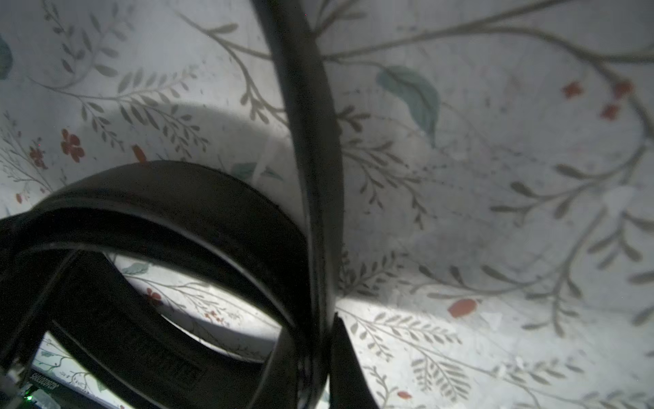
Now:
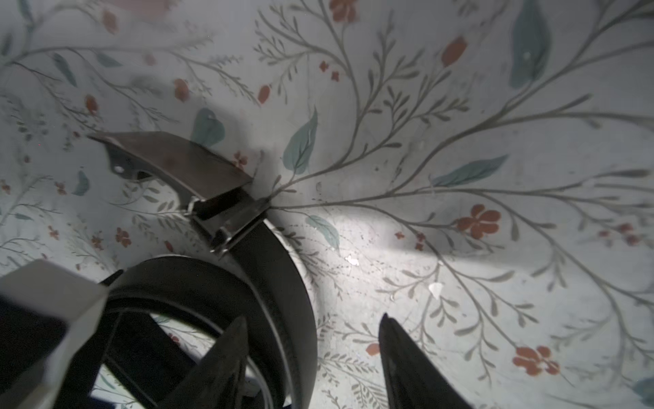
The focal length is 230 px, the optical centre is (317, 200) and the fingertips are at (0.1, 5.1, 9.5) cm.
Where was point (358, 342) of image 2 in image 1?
[436, 298]
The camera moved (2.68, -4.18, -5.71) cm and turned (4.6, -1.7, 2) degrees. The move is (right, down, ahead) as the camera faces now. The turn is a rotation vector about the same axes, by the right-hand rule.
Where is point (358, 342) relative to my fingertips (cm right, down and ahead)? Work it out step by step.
Match in image 1: (436, 298)
Lens distortion: small
Without the rotation = (436, 298) rotated by (-4.6, 1.7, -2) degrees = (453, 318)
Shift in x = 453 − 358 = 95 px
Pixels from centre = 453 − 317 = 136 px
Depth = (focal length × move right − pixels from centre × move ahead) ÷ shift = (230 × 2.68 − 136 × (-5.71)) ÷ 95 = (616.4 − (-776.56)) ÷ 95 = 1392.96 ÷ 95 = 14.7 cm
Right of the camera ≈ 2.6 cm
Down from the camera ≈ 8.6 cm
From the fingertips = (right, down, depth) − fingertips = (2.6, 8.6, 14.7) − (0.1, 5.1, 9.5) = (2.5, 3.5, 5.2) cm
Between the fingers? no
